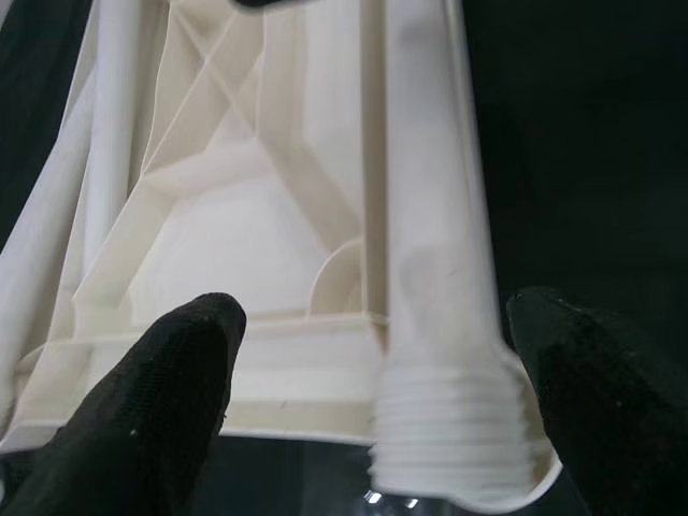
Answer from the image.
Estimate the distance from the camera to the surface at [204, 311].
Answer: 8.6cm
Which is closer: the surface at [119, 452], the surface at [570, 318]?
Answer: the surface at [119, 452]
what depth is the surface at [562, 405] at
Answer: 7.9cm
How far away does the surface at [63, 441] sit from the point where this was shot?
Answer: 5.9cm
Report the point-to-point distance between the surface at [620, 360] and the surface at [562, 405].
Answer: 1.6cm
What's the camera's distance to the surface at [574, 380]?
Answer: 7.5cm
